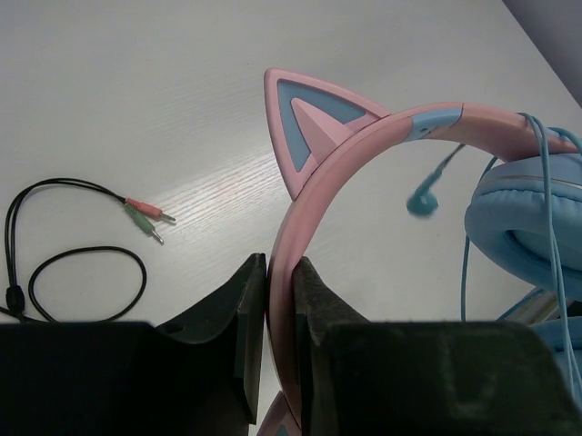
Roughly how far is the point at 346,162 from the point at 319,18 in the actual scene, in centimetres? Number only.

38

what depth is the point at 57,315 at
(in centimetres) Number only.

28

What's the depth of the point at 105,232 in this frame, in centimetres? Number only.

30

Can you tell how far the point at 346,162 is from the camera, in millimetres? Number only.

135

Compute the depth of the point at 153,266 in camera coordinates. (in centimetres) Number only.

31

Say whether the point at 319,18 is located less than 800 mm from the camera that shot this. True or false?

True

